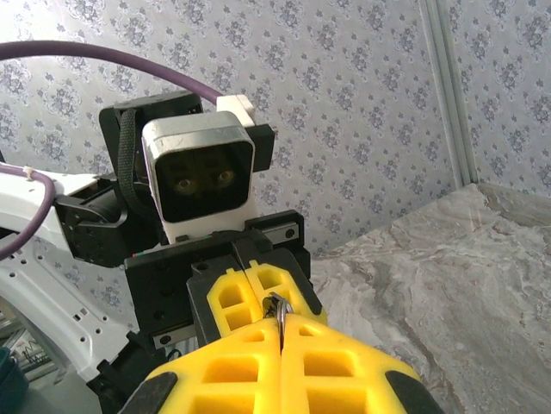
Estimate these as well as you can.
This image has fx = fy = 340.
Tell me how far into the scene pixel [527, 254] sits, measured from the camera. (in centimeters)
51.8 centimeters
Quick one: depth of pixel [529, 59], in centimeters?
58.1 centimeters
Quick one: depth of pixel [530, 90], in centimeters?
60.2 centimeters
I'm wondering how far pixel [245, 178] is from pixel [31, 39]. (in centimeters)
66.0 centimeters
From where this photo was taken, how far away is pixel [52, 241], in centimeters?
29.0 centimeters
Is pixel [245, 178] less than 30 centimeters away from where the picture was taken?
yep
